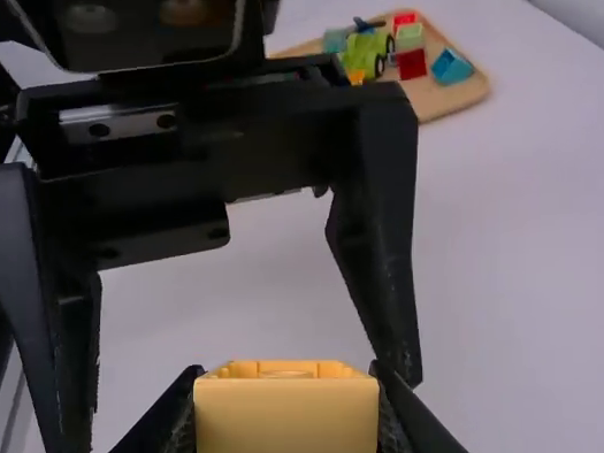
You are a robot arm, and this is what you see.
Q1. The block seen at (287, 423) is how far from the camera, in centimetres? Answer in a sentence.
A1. From the lens, the block seen at (287, 423) is about 7.8 centimetres away.

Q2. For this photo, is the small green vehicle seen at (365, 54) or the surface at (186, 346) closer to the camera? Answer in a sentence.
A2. When the small green vehicle seen at (365, 54) and the surface at (186, 346) are compared by distance to the camera, the closer is the surface at (186, 346).

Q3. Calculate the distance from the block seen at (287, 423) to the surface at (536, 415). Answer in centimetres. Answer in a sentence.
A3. The block seen at (287, 423) and the surface at (536, 415) are 28.1 centimetres apart.

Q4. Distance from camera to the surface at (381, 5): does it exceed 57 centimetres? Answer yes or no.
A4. Yes

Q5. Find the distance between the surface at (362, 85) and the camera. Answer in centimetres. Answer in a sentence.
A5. From where the picture was taken, the surface at (362, 85) is about 13.8 centimetres away.

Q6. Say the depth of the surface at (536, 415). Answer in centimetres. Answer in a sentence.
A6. The surface at (536, 415) has a depth from the camera of 29.6 centimetres.

